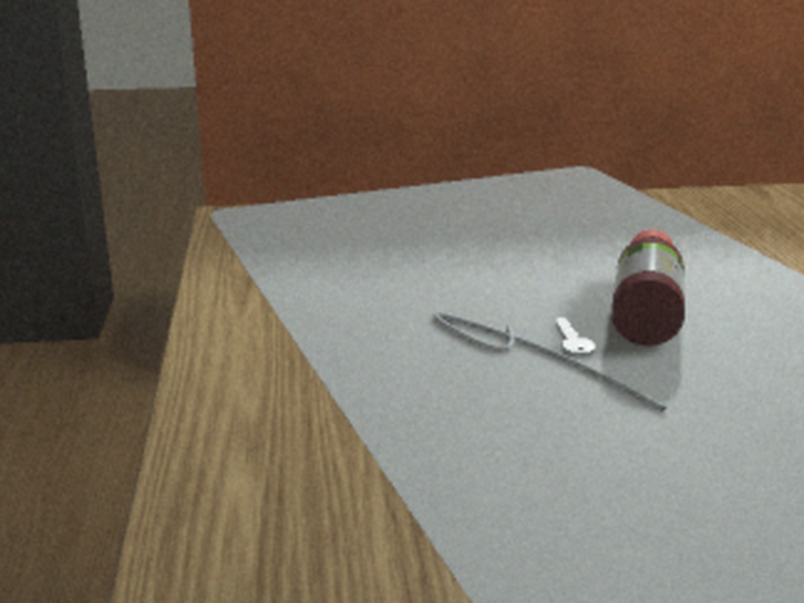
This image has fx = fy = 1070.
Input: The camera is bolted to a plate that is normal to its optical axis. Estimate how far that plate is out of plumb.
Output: Roughly 23 degrees.
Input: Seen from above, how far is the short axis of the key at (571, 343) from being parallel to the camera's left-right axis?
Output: Roughly 16 degrees.
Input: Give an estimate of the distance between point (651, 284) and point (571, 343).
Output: Roughly 58 mm.
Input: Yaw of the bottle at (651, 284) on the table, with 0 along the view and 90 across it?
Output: Roughly 13 degrees.
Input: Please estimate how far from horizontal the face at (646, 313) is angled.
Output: Roughly 90 degrees.
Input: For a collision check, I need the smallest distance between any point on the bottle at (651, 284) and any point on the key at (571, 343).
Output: Roughly 16 mm.
